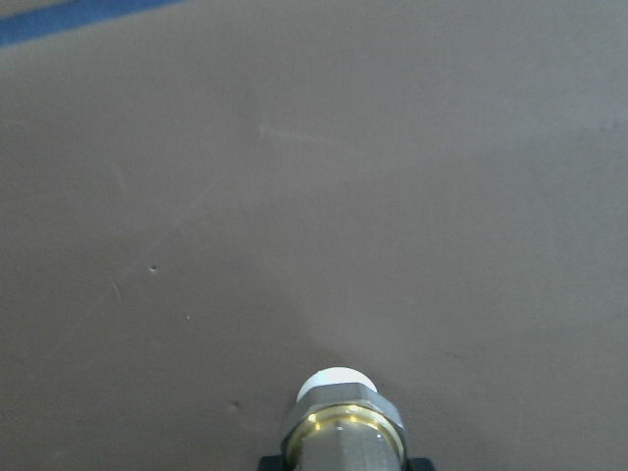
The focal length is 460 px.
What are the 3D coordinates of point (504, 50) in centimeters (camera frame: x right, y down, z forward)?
(7.0, -6.9, 16.7)

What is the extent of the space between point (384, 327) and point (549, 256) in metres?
0.070

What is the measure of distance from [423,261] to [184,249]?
0.307 feet

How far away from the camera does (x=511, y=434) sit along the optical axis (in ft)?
0.622

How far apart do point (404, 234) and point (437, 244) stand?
1.3 centimetres

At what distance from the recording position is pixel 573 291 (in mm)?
181

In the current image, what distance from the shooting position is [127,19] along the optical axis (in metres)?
0.167

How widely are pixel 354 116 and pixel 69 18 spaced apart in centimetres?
11.1

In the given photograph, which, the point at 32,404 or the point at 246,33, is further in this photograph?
the point at 32,404

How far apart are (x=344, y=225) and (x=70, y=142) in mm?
109

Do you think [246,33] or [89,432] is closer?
[246,33]

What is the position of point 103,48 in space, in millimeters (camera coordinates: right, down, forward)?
(-78, -70, 168)

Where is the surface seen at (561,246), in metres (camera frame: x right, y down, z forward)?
(0.097, 0.003, 0.178)

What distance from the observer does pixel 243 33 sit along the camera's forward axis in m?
0.167

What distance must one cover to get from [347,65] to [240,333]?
112 mm

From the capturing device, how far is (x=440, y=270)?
18.0 centimetres

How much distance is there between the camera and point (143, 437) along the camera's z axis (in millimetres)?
191

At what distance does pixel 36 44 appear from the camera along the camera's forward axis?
0.551 feet

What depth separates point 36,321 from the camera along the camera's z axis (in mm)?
184

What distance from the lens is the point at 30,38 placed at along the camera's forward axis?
16.8cm

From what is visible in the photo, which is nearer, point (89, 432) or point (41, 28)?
point (41, 28)
